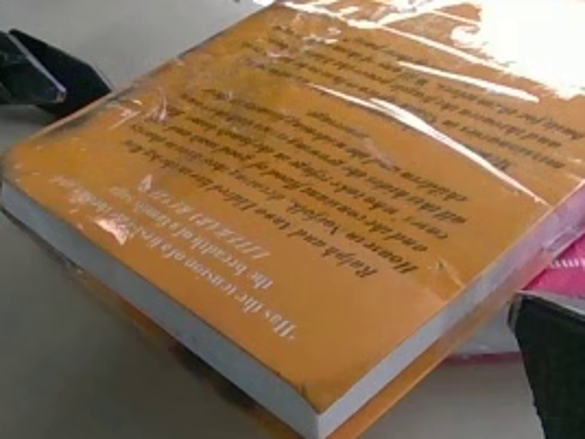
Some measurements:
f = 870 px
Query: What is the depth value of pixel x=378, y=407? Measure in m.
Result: 0.210 m
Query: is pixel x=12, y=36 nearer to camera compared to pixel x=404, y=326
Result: nope
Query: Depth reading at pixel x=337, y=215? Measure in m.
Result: 0.234 m
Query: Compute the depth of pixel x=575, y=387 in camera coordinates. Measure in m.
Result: 0.097 m
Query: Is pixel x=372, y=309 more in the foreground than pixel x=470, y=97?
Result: yep
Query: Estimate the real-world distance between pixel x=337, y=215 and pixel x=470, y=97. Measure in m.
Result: 0.066 m
